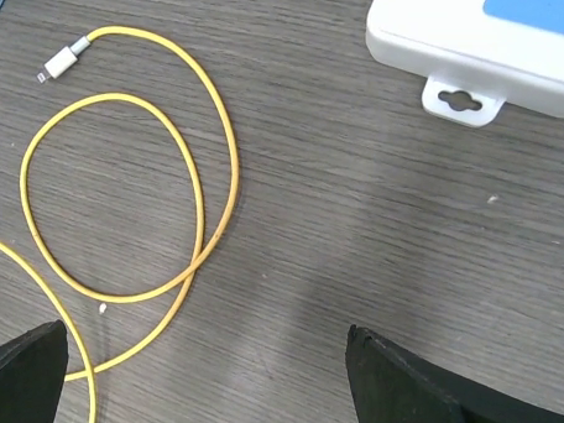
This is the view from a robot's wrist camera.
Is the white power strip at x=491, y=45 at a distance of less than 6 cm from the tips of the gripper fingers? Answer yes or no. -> no
